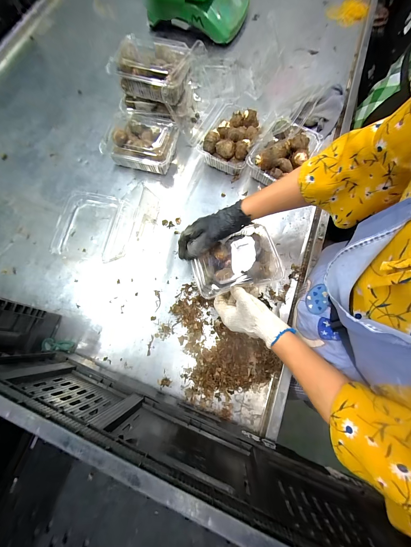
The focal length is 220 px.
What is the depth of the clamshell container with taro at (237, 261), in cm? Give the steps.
Endpoints: (193, 276), (276, 249)
Actual span ≈ 17.8 cm
Span in pixels = √((276 − 193)² + (276 − 249)²) = 87 px
Depth = focal length × actual span / span in pixels = 220 × 17.8 / 87 = 45.0 cm
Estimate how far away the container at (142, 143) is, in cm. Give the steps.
Endpoints: (106, 137), (175, 152)
Actual span ≈ 18.1 cm
Span in pixels = √((175 − 106)² + (152 − 137)²) = 71 px
Depth = focal length × actual span / span in pixels = 220 × 18.1 / 71 = 56.1 cm
